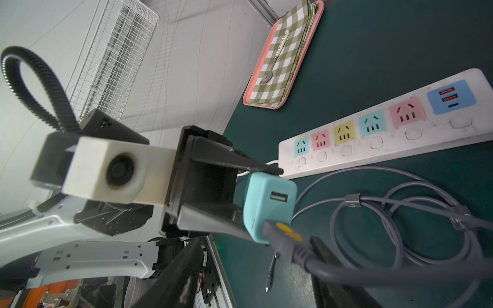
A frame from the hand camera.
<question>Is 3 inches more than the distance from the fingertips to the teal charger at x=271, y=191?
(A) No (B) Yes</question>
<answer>B</answer>
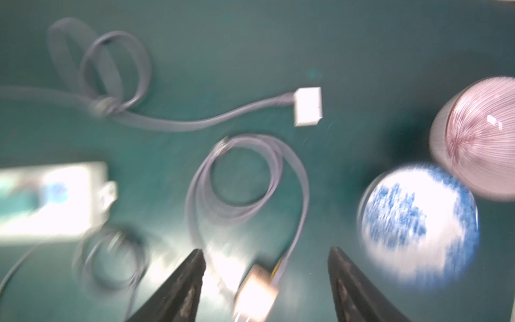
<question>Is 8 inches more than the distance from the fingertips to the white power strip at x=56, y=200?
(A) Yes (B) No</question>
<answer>B</answer>
